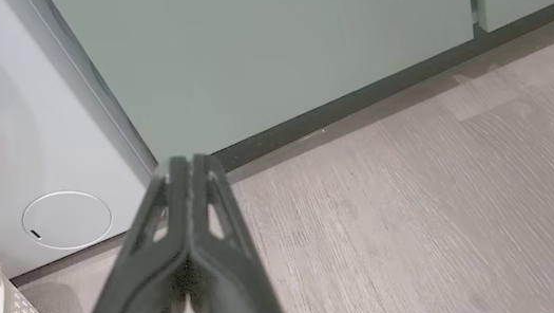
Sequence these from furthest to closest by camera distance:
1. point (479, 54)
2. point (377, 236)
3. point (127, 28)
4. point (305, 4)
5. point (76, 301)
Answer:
point (479, 54) → point (76, 301) → point (377, 236) → point (305, 4) → point (127, 28)

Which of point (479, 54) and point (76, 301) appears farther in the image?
point (479, 54)

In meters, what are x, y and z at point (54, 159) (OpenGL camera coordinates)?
(-0.264, -0.004, -0.586)

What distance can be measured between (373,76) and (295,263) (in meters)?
0.247

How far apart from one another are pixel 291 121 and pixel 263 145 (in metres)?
0.060

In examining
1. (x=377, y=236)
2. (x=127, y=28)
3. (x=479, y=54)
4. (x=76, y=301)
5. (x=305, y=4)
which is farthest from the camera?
(x=479, y=54)

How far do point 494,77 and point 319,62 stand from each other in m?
0.265

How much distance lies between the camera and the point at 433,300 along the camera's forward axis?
558 millimetres

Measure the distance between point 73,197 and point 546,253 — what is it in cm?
52.5

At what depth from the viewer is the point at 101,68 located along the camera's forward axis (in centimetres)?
54.2

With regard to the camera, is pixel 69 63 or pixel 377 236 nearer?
pixel 69 63

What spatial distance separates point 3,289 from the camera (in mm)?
540

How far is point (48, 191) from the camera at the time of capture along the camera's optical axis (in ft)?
2.019

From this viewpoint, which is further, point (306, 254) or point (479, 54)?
point (479, 54)

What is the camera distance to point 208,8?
1.764 ft

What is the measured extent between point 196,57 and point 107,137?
0.472ft

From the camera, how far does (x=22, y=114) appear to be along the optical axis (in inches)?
21.03

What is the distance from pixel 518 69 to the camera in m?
0.743

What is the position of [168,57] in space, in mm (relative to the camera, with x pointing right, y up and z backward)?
(-119, 109, -559)

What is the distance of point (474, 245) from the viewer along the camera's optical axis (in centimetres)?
58.7

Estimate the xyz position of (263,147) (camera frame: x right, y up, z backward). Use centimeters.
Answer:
(-2.0, 1.2, -72.7)

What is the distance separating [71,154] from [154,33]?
0.182 meters

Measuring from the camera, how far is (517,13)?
0.669 meters
